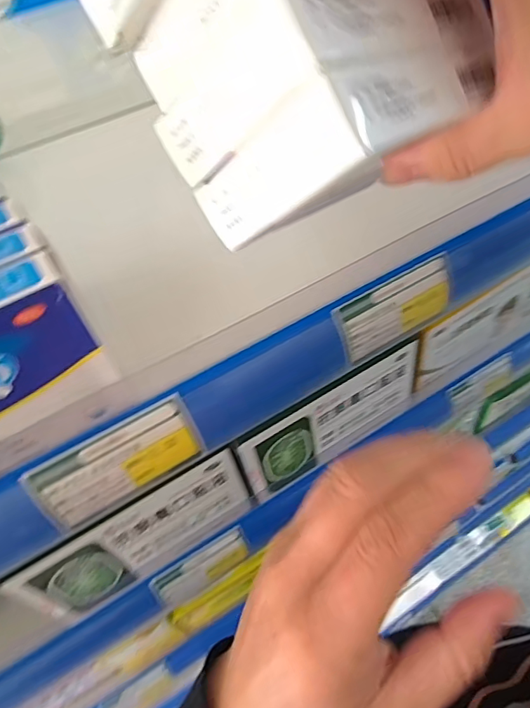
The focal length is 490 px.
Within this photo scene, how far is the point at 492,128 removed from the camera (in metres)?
0.183

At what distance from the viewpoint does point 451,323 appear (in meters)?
0.365

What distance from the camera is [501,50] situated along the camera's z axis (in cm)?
17.5

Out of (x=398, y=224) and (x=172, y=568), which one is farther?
(x=172, y=568)

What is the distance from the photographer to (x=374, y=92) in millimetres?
145

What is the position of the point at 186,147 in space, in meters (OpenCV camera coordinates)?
(-0.027, -0.071, 0.179)

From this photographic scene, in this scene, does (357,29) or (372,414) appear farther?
(372,414)

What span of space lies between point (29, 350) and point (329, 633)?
0.141 m

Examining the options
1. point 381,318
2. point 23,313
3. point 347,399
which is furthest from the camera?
point 347,399

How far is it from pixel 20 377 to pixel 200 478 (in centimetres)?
14.9

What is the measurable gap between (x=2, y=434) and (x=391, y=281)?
7.62 inches

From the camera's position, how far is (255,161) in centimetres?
16.4

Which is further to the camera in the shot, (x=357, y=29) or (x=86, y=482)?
(x=86, y=482)

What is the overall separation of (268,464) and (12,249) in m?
0.212

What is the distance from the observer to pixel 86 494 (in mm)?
221

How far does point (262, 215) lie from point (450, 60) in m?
0.090

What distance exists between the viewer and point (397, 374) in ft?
1.166

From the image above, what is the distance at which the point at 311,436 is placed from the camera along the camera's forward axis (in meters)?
0.345

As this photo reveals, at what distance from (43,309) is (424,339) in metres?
0.269

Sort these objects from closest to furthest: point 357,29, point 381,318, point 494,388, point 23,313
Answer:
point 357,29, point 23,313, point 381,318, point 494,388

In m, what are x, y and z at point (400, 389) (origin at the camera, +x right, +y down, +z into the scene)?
(0.107, 0.029, 0.375)

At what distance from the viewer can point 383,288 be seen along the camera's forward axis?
25.7cm

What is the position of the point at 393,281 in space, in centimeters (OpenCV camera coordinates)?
(6.9, -3.8, 25.9)
